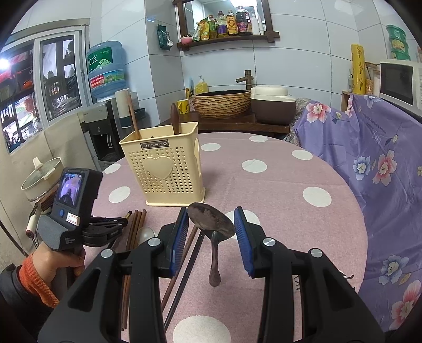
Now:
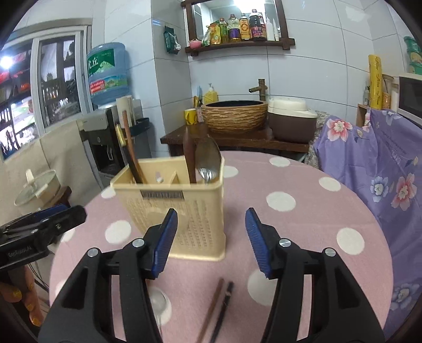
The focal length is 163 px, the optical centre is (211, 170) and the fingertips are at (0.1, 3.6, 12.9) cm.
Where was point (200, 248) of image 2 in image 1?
[183, 193]
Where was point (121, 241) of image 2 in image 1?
[121, 200]
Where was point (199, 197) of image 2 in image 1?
[179, 143]
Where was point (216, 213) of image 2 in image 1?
[192, 156]
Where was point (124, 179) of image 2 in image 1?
[128, 138]
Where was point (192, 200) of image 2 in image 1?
[174, 146]
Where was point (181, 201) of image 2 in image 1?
[167, 148]
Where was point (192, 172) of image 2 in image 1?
[176, 131]
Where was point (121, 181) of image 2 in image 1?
[125, 142]
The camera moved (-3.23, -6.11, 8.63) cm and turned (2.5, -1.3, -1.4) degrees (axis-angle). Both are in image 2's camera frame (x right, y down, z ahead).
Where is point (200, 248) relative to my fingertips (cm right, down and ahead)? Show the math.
Same point in image 1: (183, 193)
Lens distortion: too large to triangulate
Depth by eye ≈ 22.2 cm
Right of the camera ≈ -1.6 cm
Down from the camera ≈ 11.6 cm
Offset = (right, down, depth) - fingertips = (-1.6, 11.6, 22.2) - (0.1, 3.6, 12.9) = (-1.7, 8.0, 9.3) cm
Is that point where the fingertips would close? no
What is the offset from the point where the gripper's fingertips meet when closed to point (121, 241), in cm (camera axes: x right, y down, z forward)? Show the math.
Same point in image 1: (121, 200)
Lens distortion: too large to triangulate
Depth by eye ≈ 27.6 cm
Right of the camera ≈ -18.7 cm
Down from the camera ≈ 14.7 cm
Offset = (right, down, depth) - fingertips = (-18.7, 14.7, 27.6) - (0.1, 3.6, 12.9) = (-18.8, 11.1, 14.7) cm
Is that point where the fingertips would close? no
